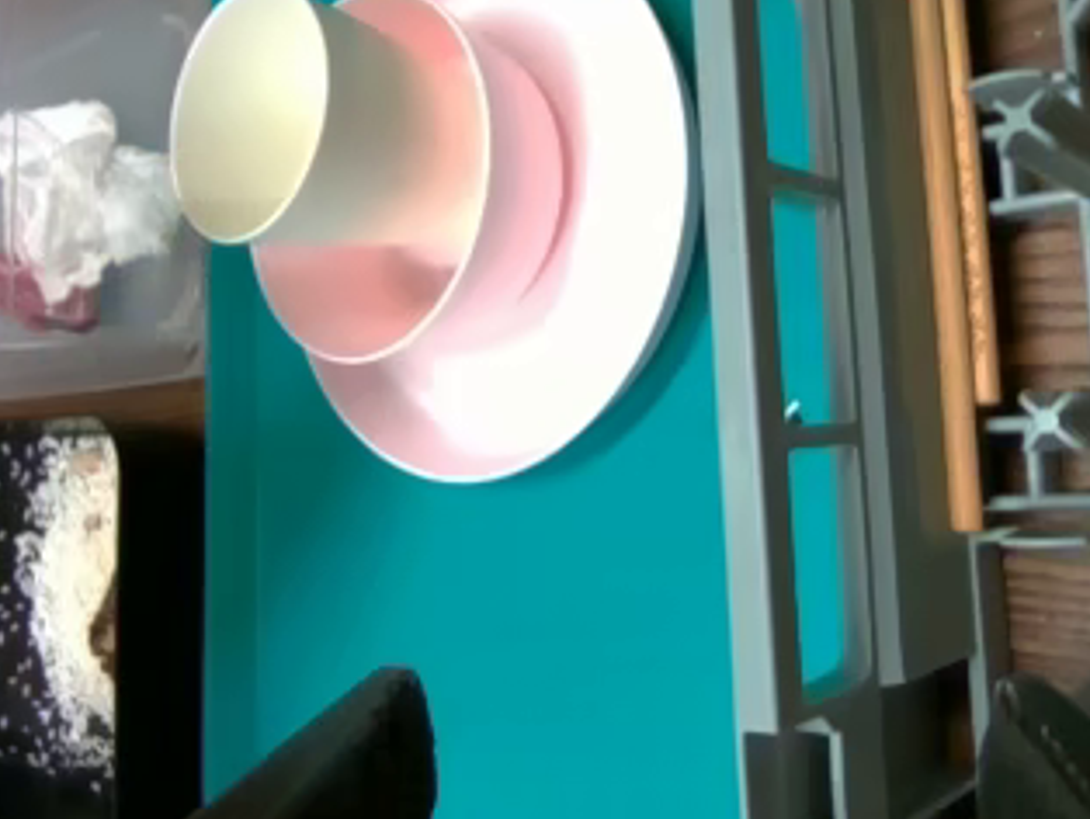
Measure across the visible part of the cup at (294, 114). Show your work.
True size ≈ 9.9 cm
Edge pixels: (175, 105), (487, 130)
Apparent size = √((487 − 175)² + (130 − 105)²) = 313 px
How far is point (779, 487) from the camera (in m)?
0.21
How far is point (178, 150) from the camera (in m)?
0.35
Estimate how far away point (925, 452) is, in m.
0.25
